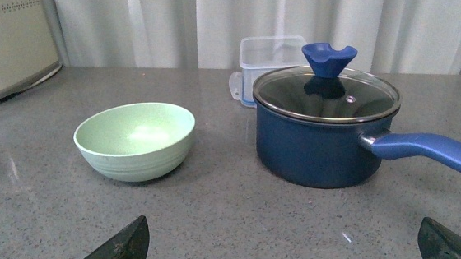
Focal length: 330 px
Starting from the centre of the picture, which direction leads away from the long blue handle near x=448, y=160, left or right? left
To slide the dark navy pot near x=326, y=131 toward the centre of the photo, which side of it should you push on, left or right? right
